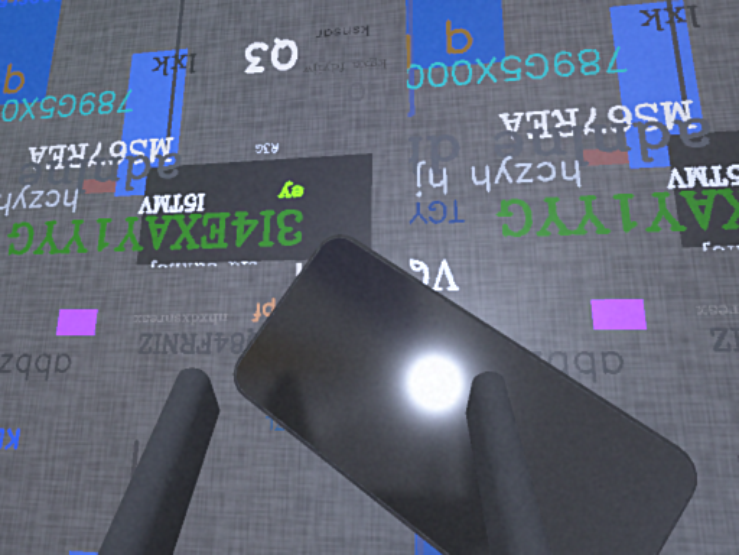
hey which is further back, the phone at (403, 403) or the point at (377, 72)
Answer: the point at (377, 72)
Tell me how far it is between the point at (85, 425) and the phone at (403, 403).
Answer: 0.129 metres
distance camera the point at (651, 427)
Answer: 0.156 metres
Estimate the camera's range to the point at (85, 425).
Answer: 0.183 metres
